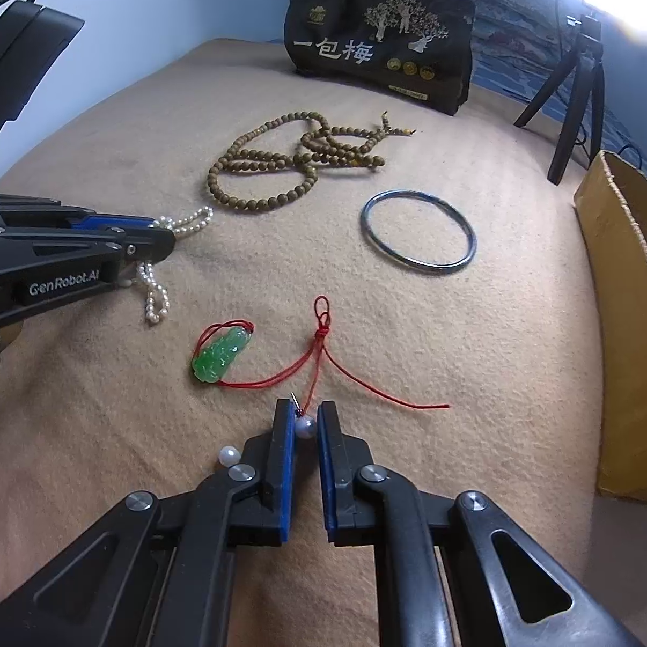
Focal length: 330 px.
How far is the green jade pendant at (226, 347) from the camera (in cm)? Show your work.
Real size ~ 3.1 cm
Edges: (197, 378), (245, 329)
Apparent size = sqrt((245 - 197)**2 + (378 - 329)**2) = 69 px
Depth = focal length * real size / apparent size = 330 * 3.1 / 69 = 14.8 cm
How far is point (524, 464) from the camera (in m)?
0.11
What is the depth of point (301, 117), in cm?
25.7
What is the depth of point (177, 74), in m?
0.38
